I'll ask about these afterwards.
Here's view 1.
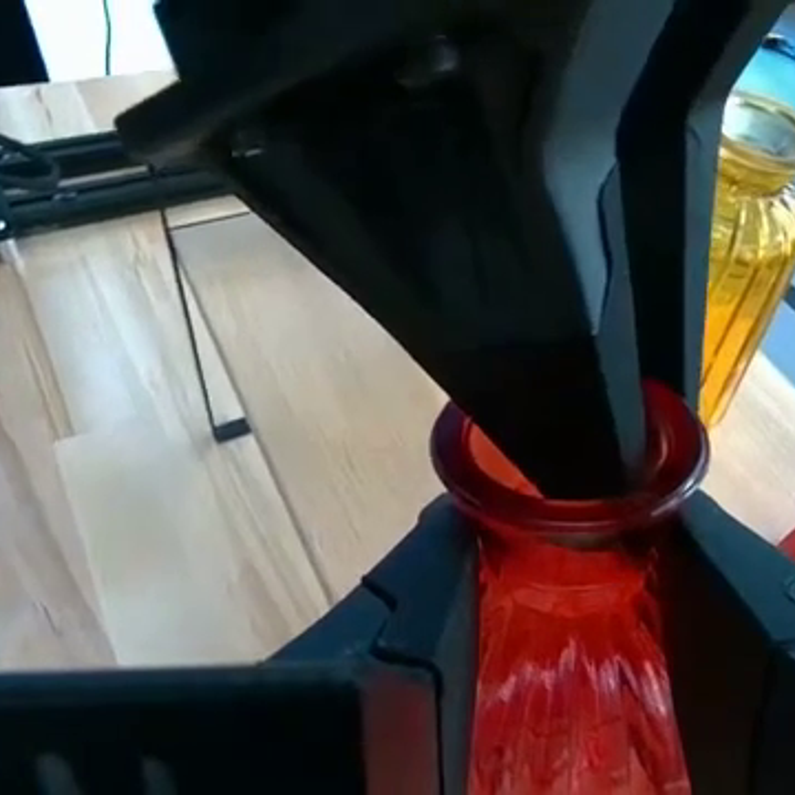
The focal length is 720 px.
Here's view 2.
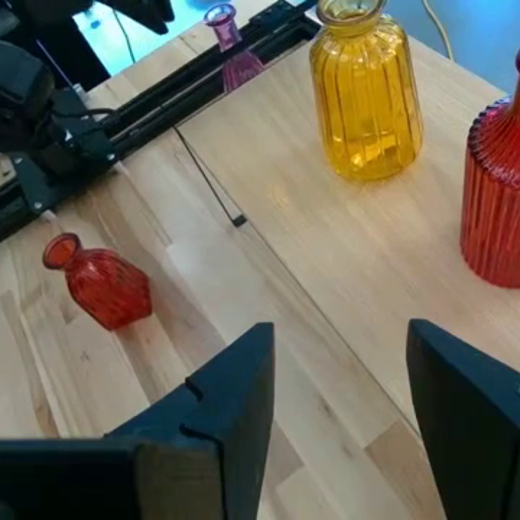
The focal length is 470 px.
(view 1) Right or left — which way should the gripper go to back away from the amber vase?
left
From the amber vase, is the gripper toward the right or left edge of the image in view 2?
left
